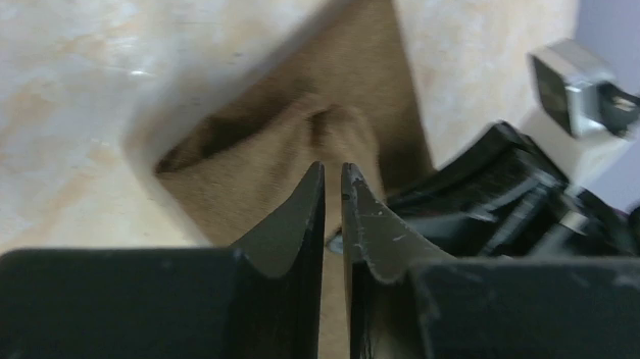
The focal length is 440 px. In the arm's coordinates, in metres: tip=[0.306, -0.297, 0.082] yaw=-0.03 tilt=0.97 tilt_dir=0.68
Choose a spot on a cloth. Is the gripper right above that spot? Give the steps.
Cloth: pixel (328, 111)
Where the gripper would land: (220, 131)
Offset right in the image ≈ 0.049 m
Offset up in the image ≈ 0.001 m
Image right, in the arm's axes = (cos(yaw), sin(yaw)) = (cos(-0.03), sin(-0.03)) = (1.000, -0.030)
Image up, in the arm's axes = (-sin(yaw), cos(yaw)) = (0.030, 1.000)
Move = offset right × image right + offset up × image up = 0.049 × (1.000, -0.030) + 0.001 × (0.030, 1.000) = (0.049, 0.000) m
Target = tip + move = (0.306, -0.297) + (0.049, 0.000) = (0.355, -0.297) m
Distance to move = √(0.049² + 0.000²) = 0.049 m
Lined up (within 0.02 m)? 0.049 ≥ 0.02, so no
